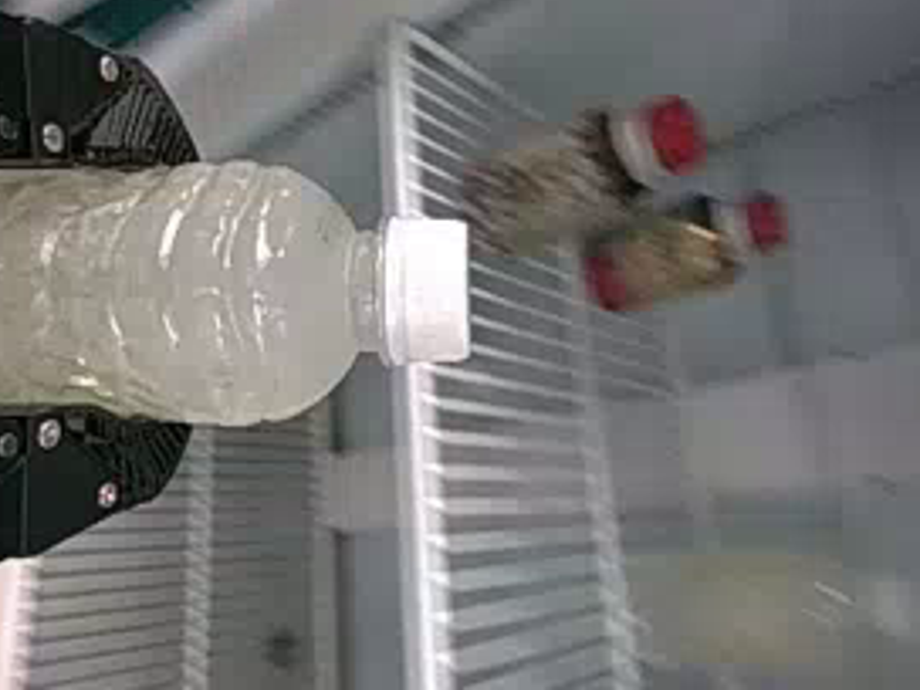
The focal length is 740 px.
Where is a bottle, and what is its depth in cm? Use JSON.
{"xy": [167, 292], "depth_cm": 14.0}
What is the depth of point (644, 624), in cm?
44.4
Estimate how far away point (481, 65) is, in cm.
49.1
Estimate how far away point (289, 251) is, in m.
0.147
